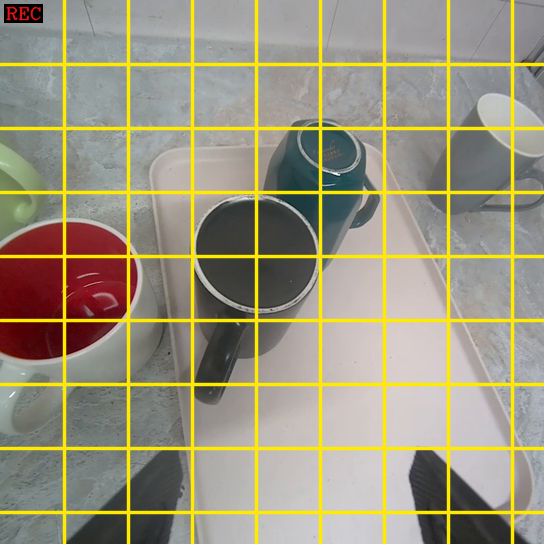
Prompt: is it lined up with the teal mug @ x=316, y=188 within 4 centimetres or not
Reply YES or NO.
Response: NO

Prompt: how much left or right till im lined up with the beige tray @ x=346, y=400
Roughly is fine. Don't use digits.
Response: Right by four centimetres

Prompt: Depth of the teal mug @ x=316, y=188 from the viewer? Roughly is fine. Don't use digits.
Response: Twenty centimetres

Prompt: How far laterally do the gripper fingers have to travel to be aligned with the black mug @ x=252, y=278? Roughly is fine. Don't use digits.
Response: Left by three centimetres

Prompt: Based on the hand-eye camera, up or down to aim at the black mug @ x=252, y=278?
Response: Up

